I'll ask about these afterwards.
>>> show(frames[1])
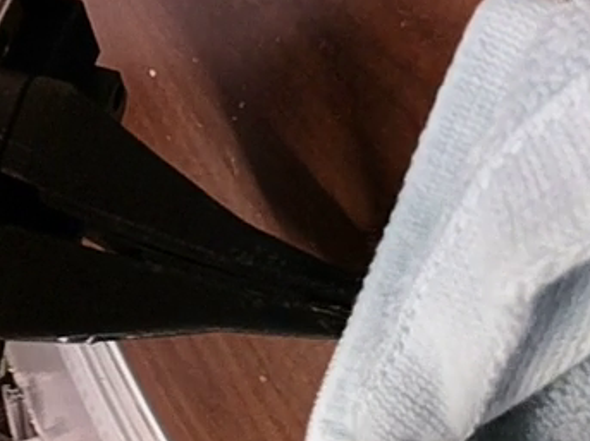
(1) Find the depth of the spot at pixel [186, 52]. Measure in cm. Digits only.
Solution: 17.9
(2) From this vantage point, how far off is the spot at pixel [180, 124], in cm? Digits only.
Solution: 19.2
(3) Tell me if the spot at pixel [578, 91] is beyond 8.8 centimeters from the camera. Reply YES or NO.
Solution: NO
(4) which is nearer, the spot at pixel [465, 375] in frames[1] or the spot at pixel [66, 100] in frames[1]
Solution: spot at pixel [465, 375] in frames[1]
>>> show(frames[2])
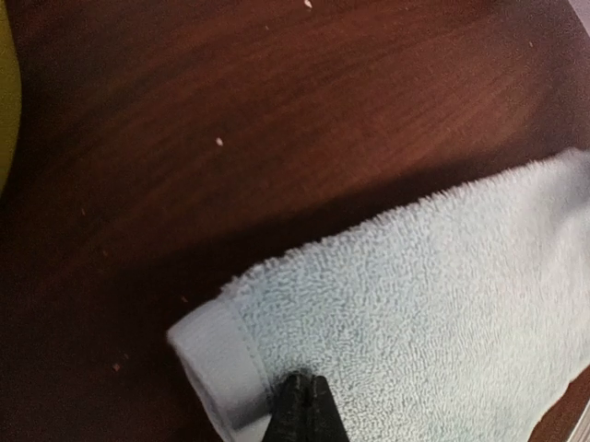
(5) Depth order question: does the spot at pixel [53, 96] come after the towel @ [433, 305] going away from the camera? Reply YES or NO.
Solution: NO
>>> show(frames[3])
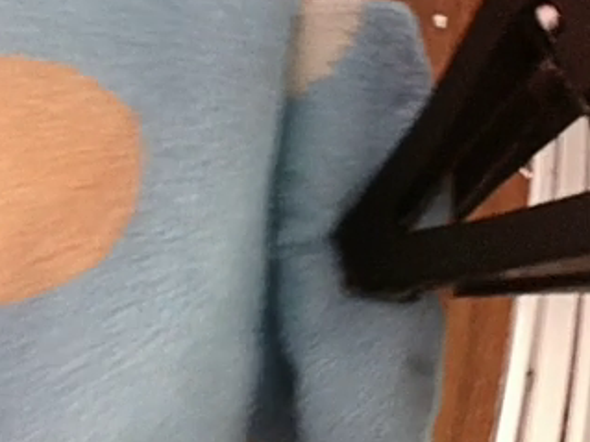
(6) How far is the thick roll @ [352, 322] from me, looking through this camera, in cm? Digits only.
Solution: 12.5
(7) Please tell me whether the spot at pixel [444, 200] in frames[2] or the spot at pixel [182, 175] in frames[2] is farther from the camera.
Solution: spot at pixel [444, 200] in frames[2]
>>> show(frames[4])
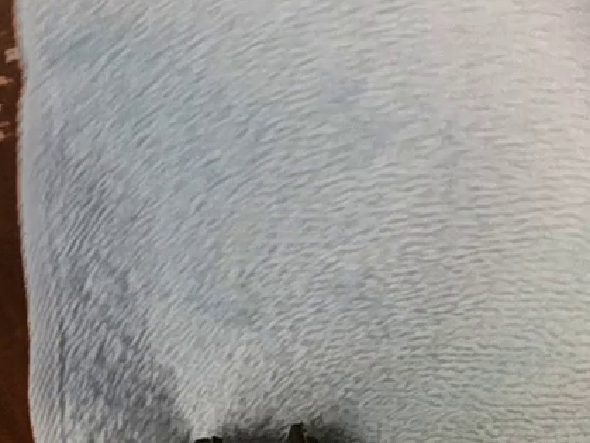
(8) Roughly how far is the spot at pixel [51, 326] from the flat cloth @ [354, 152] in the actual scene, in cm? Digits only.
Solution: 9.2
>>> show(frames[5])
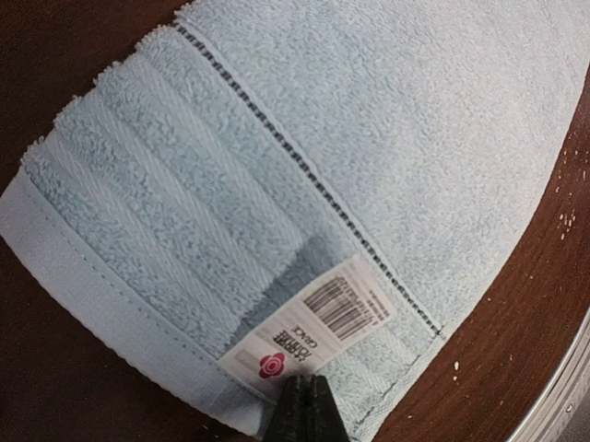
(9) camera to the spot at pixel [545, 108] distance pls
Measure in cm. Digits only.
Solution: 13.8
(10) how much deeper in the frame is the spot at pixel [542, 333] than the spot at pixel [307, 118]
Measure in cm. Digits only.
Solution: 6.4
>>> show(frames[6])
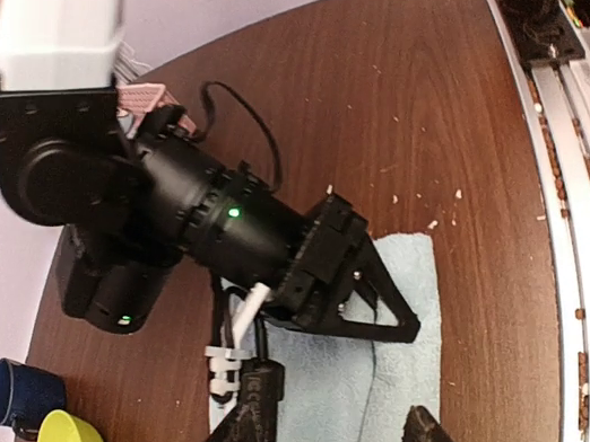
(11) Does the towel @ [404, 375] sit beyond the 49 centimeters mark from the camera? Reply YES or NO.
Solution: NO
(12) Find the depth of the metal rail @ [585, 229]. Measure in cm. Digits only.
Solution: 21.8
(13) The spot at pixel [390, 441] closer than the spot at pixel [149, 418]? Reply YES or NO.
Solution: YES
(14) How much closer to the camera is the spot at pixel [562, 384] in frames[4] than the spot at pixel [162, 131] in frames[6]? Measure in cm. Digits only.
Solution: 11.1
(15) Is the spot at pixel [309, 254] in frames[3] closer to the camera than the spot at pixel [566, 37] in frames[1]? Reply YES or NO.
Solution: NO
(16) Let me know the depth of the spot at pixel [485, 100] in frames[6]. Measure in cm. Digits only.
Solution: 30.6
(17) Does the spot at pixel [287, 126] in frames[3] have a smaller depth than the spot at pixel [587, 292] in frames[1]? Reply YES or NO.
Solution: NO
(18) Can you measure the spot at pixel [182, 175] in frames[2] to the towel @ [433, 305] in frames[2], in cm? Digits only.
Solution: 10.7
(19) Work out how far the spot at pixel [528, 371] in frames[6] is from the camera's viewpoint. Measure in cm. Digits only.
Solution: 20.1
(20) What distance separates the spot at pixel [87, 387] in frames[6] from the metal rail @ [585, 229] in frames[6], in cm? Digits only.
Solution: 53.6
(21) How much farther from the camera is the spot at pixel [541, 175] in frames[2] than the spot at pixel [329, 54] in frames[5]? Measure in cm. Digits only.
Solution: 6.5
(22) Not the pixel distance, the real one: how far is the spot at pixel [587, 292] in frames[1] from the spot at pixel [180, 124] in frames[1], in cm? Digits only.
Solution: 15.0
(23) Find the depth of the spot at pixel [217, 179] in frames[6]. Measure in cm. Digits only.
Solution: 19.9
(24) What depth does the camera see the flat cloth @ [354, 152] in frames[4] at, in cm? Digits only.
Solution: 9.0
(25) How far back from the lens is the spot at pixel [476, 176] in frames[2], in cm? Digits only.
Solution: 13.7
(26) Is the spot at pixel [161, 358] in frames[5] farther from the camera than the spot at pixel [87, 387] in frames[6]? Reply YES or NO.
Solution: NO
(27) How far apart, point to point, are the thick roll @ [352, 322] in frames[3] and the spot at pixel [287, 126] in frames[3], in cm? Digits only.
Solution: 4.8
